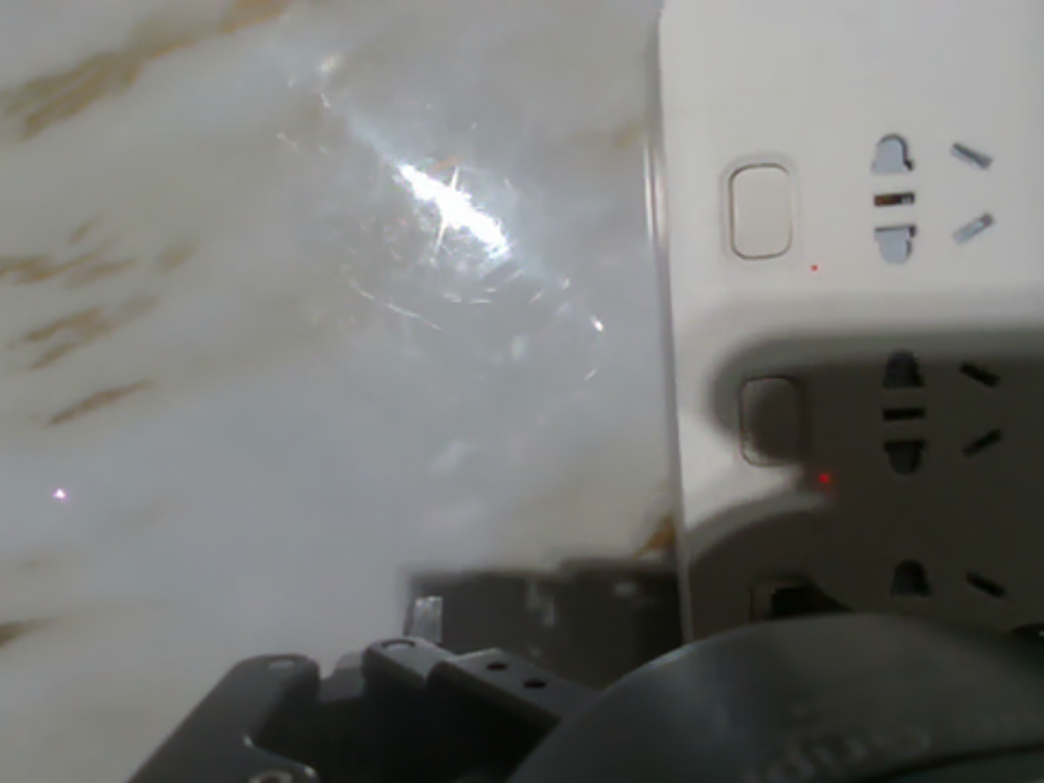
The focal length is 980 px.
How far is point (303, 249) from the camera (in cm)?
24.3
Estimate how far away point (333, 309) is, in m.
0.24
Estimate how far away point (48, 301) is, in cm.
25.2
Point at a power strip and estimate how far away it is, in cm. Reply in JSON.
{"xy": [1016, 218], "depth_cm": 19.7}
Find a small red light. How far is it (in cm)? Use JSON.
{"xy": [827, 479], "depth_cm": 20.6}
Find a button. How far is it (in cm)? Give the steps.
Location: (760, 212)
Edges: (761, 166), (761, 257)
Size in the image = 257 − 166 = 91 px
Physical size ≈ 1.9 cm
Distance from the camera = focal length × physical size ÷ size in the image = 980 × 1.9 ÷ 91 = 20.5 cm
